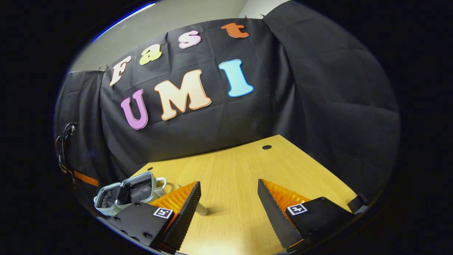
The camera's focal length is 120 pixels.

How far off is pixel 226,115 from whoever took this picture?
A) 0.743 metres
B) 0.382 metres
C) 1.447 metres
A

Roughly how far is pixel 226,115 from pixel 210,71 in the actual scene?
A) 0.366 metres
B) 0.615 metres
A

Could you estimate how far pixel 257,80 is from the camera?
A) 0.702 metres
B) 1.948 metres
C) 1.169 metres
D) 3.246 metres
A

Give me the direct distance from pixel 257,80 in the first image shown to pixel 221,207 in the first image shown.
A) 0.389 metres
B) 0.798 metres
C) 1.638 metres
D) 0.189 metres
B

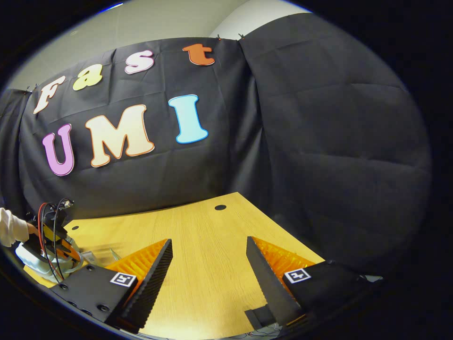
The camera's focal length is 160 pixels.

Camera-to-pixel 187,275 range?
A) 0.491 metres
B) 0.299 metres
B

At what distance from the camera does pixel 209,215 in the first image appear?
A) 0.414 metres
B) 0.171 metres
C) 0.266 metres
C

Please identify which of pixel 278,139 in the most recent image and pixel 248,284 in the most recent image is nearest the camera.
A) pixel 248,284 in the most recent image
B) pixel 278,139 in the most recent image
A

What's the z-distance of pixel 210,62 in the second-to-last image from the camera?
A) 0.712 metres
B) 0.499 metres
A

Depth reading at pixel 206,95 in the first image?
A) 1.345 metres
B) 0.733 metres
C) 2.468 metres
B

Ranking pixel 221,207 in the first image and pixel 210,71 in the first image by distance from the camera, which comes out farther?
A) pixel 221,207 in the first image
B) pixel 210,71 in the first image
B

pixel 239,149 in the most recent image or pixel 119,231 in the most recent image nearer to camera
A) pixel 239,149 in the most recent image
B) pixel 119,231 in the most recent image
B

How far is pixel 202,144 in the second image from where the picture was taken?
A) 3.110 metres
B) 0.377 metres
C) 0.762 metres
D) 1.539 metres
C

